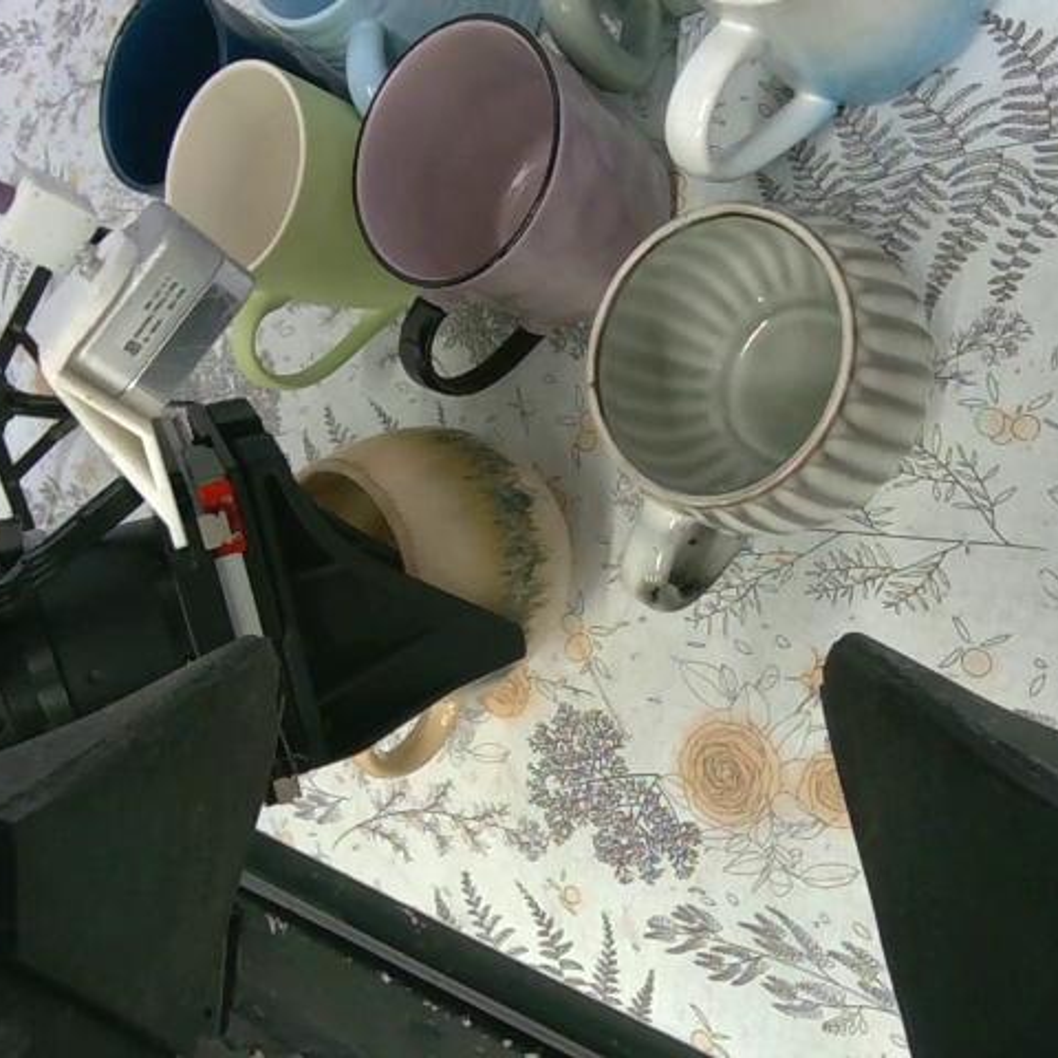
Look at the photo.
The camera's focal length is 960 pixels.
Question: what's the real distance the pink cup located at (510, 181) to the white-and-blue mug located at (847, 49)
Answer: 16.1 cm

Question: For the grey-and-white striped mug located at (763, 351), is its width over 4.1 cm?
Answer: Yes

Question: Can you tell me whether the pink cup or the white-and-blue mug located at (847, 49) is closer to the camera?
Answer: The white-and-blue mug

